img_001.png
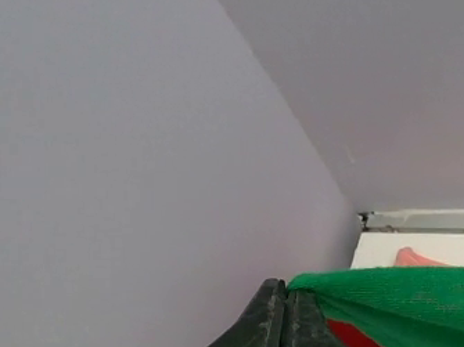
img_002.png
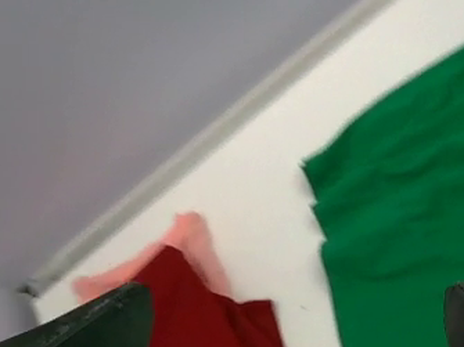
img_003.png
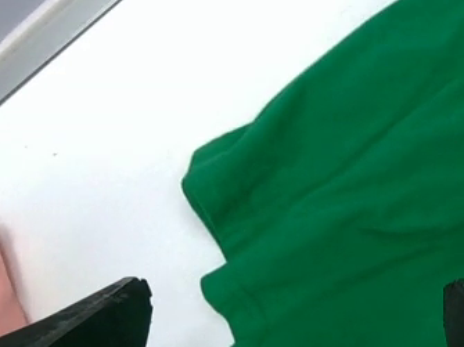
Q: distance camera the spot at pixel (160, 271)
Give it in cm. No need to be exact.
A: approx. 30 cm
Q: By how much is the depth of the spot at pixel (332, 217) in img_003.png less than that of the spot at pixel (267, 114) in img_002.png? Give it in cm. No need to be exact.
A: 43 cm
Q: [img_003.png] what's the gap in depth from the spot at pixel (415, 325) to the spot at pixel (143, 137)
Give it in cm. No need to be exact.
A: approx. 8 cm
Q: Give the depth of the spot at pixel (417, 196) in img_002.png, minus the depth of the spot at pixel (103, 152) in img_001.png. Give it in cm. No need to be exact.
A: 7 cm
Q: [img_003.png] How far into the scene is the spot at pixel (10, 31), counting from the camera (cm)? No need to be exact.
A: approx. 38 cm
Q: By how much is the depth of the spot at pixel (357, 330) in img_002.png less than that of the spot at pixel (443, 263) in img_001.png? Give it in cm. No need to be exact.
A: 12 cm
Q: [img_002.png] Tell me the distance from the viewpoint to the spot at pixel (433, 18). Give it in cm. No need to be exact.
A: approx. 63 cm
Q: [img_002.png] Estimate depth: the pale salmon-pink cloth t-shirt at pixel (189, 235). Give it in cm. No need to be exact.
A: approx. 61 cm
